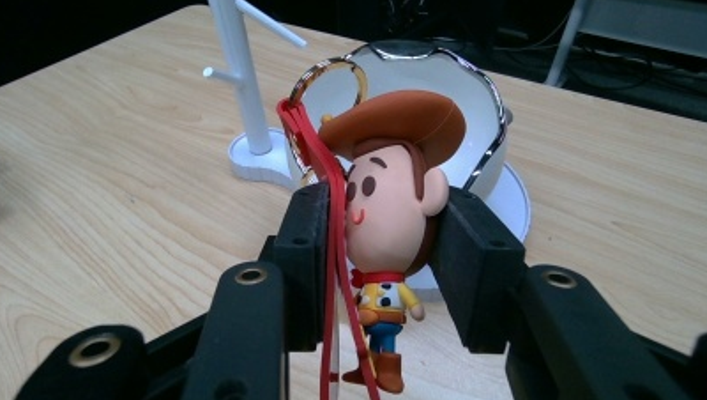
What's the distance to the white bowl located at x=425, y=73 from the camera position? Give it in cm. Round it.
25 centimeters.
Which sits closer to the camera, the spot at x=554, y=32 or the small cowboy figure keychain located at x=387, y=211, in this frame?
The small cowboy figure keychain located at x=387, y=211.
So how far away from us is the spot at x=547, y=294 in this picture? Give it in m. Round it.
0.07 meters.
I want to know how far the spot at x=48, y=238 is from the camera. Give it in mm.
300 millimeters.
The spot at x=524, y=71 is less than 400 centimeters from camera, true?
Yes.
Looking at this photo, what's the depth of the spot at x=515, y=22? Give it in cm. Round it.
190 centimeters.
